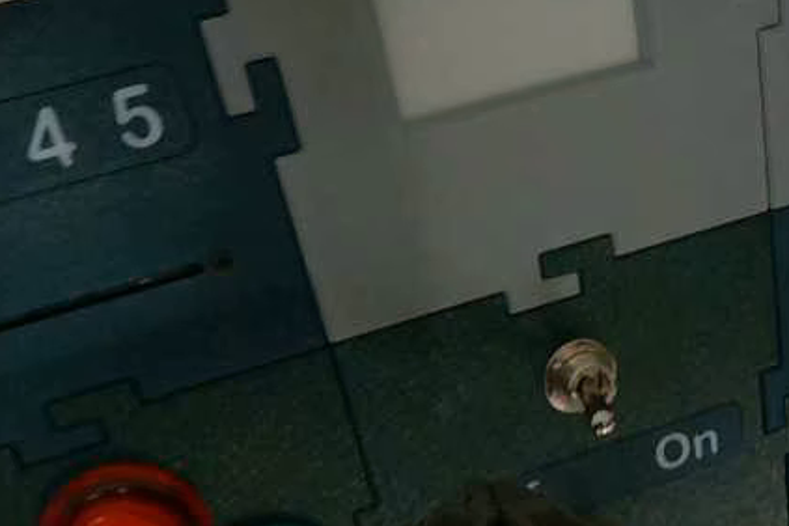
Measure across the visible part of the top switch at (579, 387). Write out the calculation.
Physical size ≈ 1.5 cm
Edge pixels: (544, 386), (615, 388)
Size in the image = sqrt((615 - 544)^2 + (388 - 386)^2) = 71 px
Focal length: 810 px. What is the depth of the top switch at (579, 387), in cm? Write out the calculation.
Distance from the camera = focal length * physical size / size in the image = 810 * 1.5 / 71 = 17.1 cm
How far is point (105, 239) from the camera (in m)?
0.144
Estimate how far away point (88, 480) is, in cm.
15.7
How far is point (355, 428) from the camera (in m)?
0.169
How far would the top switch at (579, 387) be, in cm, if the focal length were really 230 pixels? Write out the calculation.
Distance from the camera = focal length * physical size / size in the image = 230 * 1.5 / 71 = 4.9 cm
